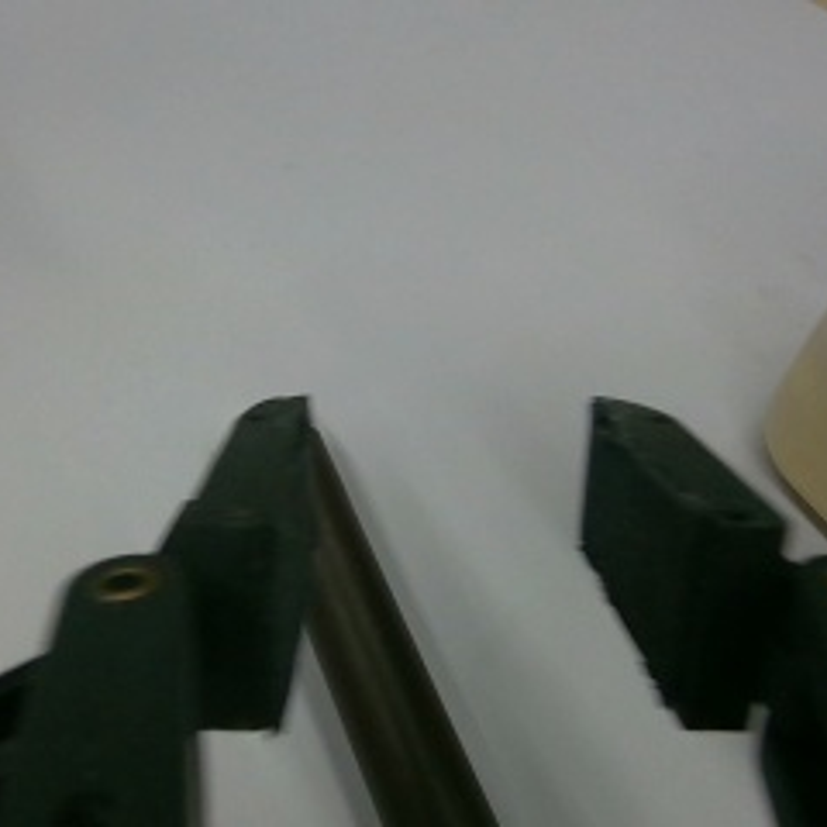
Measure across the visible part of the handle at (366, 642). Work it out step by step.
True span ≈ 1.8 cm
Endpoints: (319, 664), (404, 625)
Span in the image = √((404 − 319)² + (664 − 625)²) = 94 px
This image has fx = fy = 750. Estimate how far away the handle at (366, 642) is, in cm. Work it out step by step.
Depth = focal length × true span / span in the image = 750 × 1.8 / 94 = 14.4 cm
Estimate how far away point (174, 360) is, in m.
0.201
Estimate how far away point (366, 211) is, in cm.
23.4
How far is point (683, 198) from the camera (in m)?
0.236
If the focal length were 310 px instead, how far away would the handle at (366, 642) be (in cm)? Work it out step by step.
Depth = focal length × true span / span in the image = 310 × 1.8 / 94 = 5.9 cm
